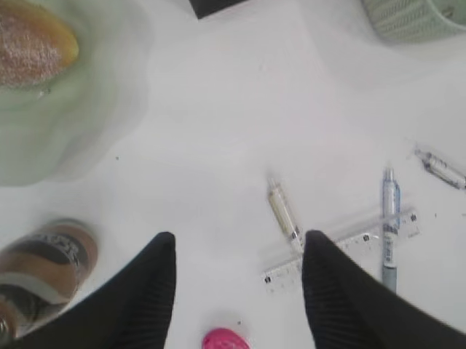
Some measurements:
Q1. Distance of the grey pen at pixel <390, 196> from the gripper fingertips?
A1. 10.2 inches.

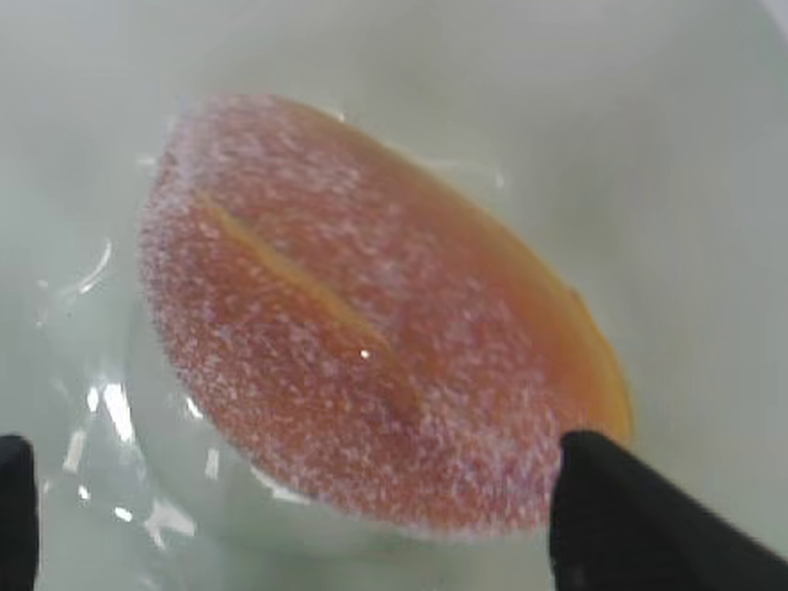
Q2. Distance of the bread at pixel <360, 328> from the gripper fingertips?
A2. 1.4 inches.

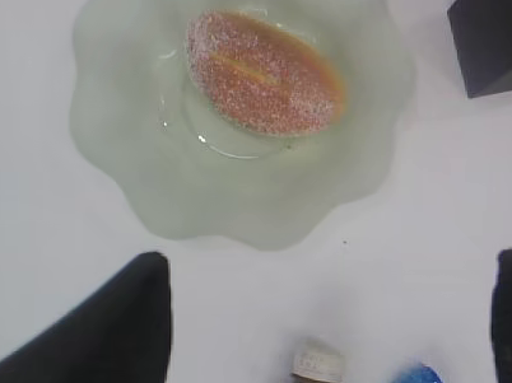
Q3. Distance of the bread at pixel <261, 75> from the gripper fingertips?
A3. 11.0 inches.

